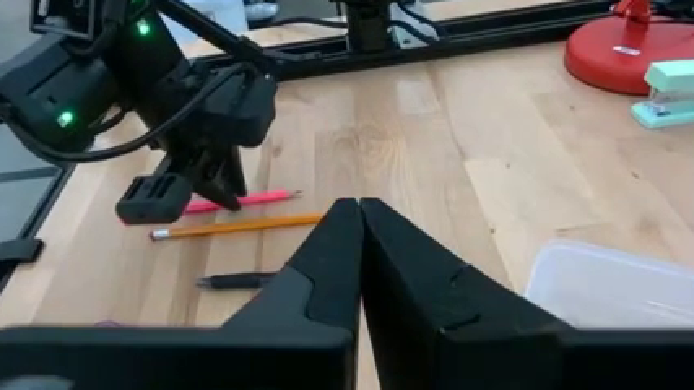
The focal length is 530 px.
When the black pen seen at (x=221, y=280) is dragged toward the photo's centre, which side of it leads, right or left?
right

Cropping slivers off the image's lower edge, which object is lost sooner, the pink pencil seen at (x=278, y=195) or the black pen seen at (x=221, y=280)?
the black pen

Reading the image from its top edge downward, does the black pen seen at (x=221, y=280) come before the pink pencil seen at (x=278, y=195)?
no

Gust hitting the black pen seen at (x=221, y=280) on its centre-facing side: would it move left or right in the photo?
left

